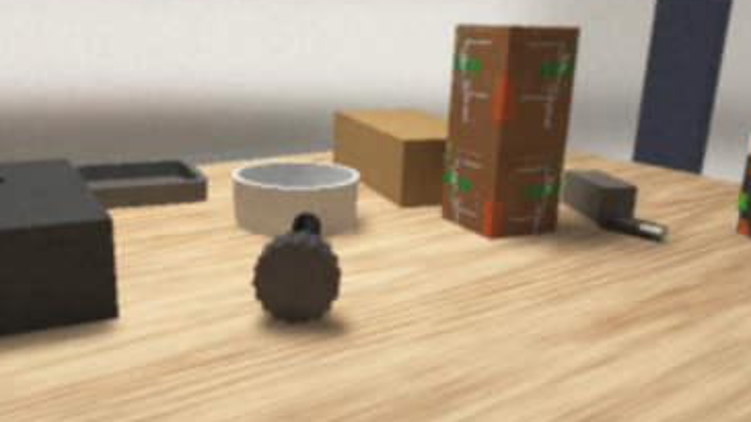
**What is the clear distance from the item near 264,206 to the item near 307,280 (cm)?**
4.2 cm

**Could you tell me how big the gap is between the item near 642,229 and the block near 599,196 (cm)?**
1.2 cm

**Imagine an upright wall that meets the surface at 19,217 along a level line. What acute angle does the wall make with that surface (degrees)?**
89°

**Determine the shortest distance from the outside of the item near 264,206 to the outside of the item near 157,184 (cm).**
5.1 cm

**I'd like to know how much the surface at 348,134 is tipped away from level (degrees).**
90°

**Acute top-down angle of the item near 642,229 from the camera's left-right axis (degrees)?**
45°

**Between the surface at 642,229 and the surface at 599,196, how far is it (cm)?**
5.4 cm

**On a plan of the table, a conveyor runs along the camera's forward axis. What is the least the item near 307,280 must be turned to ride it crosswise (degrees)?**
88°

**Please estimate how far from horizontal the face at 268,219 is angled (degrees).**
86°

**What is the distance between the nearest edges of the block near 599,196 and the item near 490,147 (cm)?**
5.2 cm

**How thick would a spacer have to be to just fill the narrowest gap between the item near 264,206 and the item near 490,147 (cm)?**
7.2 cm

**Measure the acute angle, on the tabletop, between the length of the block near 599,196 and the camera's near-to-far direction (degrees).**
12°

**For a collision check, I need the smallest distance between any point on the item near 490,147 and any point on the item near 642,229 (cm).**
3.7 cm

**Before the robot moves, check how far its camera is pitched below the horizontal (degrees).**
15°

